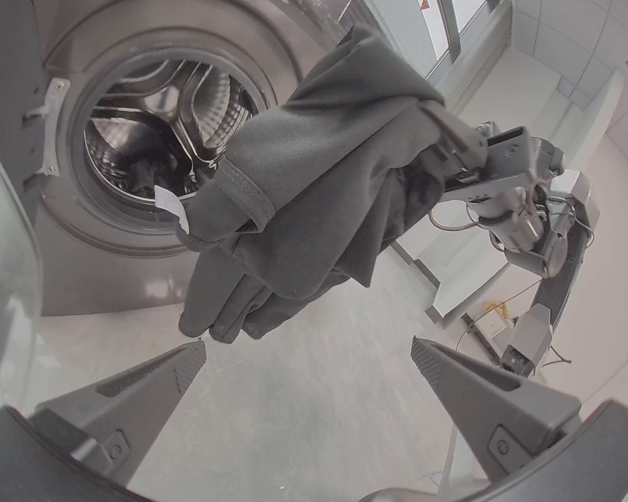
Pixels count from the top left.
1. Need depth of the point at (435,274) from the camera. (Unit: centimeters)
248.6 centimeters
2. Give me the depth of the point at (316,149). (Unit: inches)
4.8 inches
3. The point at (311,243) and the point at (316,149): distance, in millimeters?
63 millimeters
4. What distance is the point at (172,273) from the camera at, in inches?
18.1 inches
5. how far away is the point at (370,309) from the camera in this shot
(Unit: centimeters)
124.4 centimeters
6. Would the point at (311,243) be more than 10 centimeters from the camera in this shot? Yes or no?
yes
